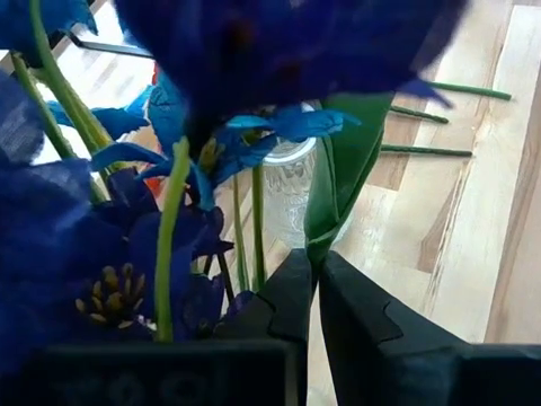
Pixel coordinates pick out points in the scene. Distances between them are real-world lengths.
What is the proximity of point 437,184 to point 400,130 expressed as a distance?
6.6 centimetres

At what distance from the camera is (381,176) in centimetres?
32.6

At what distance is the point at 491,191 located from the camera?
29.4 cm

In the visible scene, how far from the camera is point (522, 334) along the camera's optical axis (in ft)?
0.80

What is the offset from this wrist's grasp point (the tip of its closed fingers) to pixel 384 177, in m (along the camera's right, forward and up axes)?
(0.089, 0.216, 0.043)

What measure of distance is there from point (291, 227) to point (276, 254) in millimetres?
27

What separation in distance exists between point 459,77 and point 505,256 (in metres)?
0.19

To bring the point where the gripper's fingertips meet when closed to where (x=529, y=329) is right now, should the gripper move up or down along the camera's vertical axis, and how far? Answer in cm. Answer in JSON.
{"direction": "down", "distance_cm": 6.8}

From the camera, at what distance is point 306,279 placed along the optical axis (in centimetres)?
8.3

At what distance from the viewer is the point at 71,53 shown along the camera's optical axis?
53.7 centimetres

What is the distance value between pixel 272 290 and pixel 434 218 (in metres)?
0.26

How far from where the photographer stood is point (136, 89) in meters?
0.47

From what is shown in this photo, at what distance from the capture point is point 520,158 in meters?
0.30

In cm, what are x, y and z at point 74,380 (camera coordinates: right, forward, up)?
(-1.9, 3.6, -1.7)

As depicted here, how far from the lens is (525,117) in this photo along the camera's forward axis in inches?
12.45

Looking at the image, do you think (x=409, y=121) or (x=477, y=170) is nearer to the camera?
(x=477, y=170)

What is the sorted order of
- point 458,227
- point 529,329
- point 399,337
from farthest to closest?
1. point 458,227
2. point 529,329
3. point 399,337

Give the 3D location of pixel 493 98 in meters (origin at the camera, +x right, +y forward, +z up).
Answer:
(0.209, 0.334, 0.098)

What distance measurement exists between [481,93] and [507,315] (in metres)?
0.21

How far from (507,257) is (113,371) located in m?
0.30

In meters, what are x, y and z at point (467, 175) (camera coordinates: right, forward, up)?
(0.169, 0.306, 0.024)

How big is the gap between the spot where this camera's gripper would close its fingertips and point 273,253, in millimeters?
211

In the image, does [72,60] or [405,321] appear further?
[72,60]

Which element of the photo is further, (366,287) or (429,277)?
(429,277)

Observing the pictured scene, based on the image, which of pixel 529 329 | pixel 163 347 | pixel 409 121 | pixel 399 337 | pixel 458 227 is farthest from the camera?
pixel 409 121

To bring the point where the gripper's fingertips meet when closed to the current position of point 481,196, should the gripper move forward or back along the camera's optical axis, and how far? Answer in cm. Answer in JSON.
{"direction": "forward", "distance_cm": 18.5}

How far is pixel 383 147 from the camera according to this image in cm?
33.5
